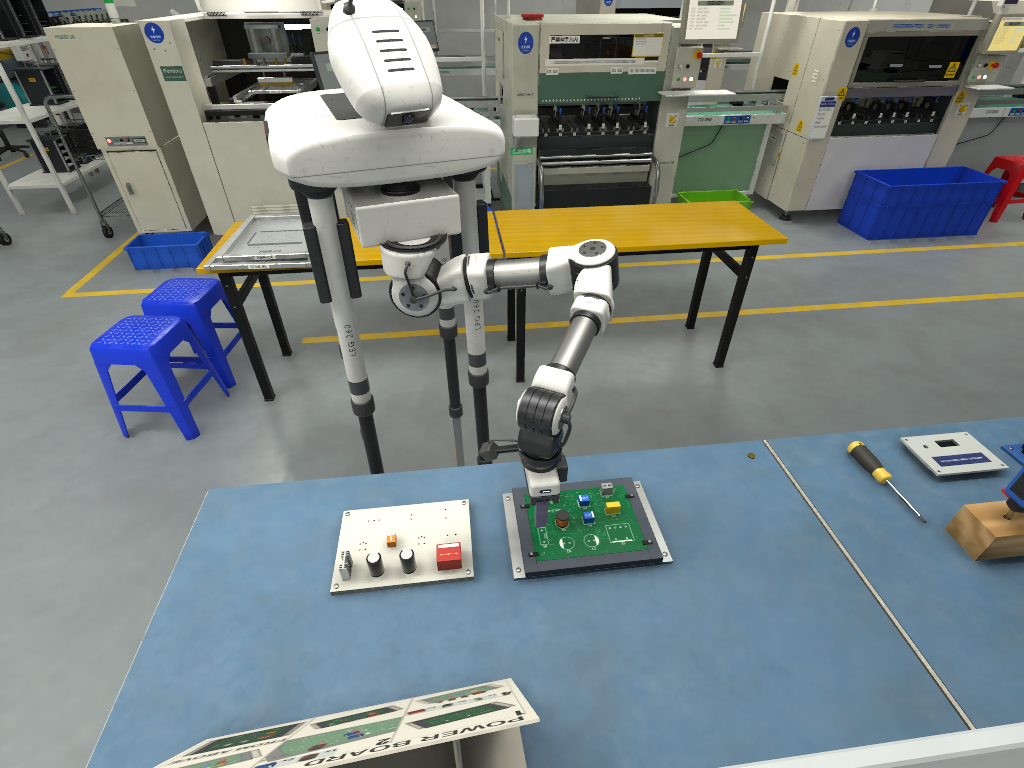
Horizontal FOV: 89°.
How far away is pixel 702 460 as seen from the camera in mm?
1131

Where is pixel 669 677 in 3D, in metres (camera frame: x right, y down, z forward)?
(0.234, 0.436, 0.779)

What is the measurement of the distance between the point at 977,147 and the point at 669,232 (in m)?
4.296

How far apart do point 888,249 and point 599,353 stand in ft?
9.054

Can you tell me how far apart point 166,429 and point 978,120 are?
6.416 metres

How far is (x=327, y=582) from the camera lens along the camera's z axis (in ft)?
2.962

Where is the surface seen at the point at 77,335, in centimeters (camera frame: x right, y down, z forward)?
(-251.3, -28.1, 303.1)

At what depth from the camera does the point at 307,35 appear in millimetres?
4320

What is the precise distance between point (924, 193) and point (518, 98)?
10.234 ft

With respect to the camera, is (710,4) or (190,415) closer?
(190,415)

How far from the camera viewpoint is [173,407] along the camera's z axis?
2.243m

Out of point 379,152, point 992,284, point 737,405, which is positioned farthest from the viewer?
point 992,284

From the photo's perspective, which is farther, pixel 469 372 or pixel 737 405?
pixel 737 405

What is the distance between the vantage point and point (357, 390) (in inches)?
51.16

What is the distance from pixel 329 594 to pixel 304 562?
8.7cm

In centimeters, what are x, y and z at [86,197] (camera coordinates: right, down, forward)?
(-403.8, -177.0, 497.4)

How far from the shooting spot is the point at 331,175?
0.910m

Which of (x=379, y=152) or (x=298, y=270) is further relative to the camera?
(x=298, y=270)

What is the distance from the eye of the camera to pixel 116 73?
3241 mm

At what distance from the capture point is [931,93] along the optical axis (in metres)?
3.935

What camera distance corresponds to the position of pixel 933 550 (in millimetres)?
952

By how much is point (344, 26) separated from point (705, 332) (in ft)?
8.602

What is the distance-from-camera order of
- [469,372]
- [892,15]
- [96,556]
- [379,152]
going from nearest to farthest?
[379,152]
[469,372]
[96,556]
[892,15]
